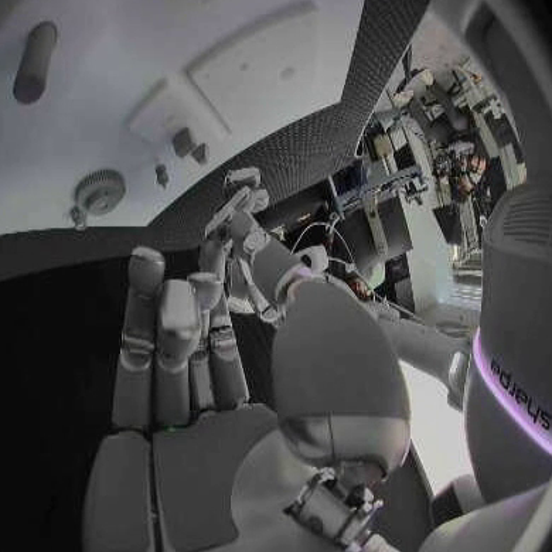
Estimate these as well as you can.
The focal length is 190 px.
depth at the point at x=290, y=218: 1.410 m.
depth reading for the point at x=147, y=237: 0.360 m.
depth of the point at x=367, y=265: 1.224 m.
